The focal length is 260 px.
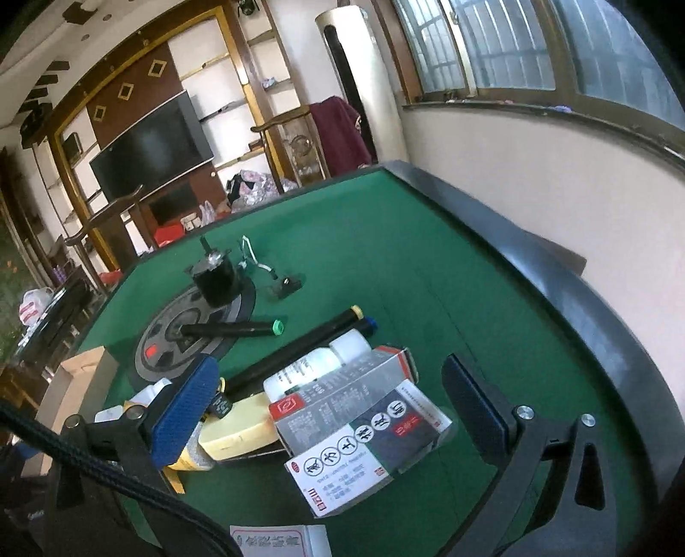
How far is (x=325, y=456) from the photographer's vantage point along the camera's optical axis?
105mm

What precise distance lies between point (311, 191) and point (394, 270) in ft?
1.34

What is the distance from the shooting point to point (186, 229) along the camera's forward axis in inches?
83.99

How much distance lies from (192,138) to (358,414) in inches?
87.39

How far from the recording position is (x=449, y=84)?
3.973ft

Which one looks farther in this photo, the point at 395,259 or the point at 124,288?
the point at 124,288

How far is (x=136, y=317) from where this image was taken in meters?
0.39

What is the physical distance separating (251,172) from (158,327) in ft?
5.26

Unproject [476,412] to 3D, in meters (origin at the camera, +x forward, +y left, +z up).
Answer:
(0.071, -0.049, -0.044)

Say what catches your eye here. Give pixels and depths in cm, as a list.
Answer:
- grey medicine box [364,429]: 11.1 cm
- white bottle [299,377]: 16.8 cm

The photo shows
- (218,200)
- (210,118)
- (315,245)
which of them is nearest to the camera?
(315,245)

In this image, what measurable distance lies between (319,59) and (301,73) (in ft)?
0.61

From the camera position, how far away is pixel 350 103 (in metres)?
1.50

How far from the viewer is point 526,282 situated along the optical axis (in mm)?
197

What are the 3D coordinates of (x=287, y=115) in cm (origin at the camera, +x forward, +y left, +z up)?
(103.1, 19.2, 76.9)

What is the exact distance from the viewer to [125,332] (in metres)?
0.36

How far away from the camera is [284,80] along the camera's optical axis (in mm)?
1561

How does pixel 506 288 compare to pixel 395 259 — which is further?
pixel 395 259
